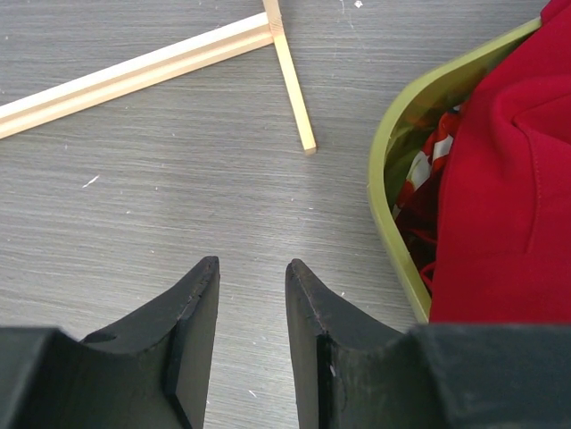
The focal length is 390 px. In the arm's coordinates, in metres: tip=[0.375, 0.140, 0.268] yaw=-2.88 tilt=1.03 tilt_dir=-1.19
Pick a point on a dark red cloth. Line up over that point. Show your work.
Dark red cloth: pixel (539, 249)
Spot straight below the gripper: (301, 272)
Offset right in the image ≈ 0.122 m
Offset up in the image ≈ 0.008 m
Image right, in the arm's axes = (cos(yaw), sin(yaw)) = (cos(-2.88), sin(-2.88)) = (-0.966, -0.259)
Image up, in the arm's axes = (-sin(yaw), cos(yaw)) = (0.259, -0.966)
Move = offset right × image right + offset up × image up = 0.122 × (-0.966, -0.259) + 0.008 × (0.259, -0.966) = (-0.116, -0.039) m
New position = tip + move = (0.375, 0.140) + (-0.116, -0.039) = (0.259, 0.101) m
Distance to move = √((-0.116)² + (-0.039)²) = 0.122 m
Lined up already (within 0.02 m)? 0.122 ≥ 0.02, so no
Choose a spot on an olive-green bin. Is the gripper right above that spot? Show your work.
Olive-green bin: pixel (444, 87)
Spot straight below the gripper: (301, 272)
Offset right in the image ≈ 0.105 m
Offset up in the image ≈ 0.113 m
Image right, in the arm's axes = (cos(yaw), sin(yaw)) = (cos(-2.88), sin(-2.88)) = (-0.966, -0.259)
Image up, in the arm's axes = (-sin(yaw), cos(yaw)) = (0.259, -0.966)
Move = offset right × image right + offset up × image up = 0.105 × (-0.966, -0.259) + 0.113 × (0.259, -0.966) = (-0.072, -0.136) m
New position = tip + move = (0.375, 0.140) + (-0.072, -0.136) = (0.303, 0.004) m
Distance to move = √((-0.072)² + (-0.136)²) = 0.154 m
Lined up (within 0.02 m)? 0.154 ≥ 0.02, so no
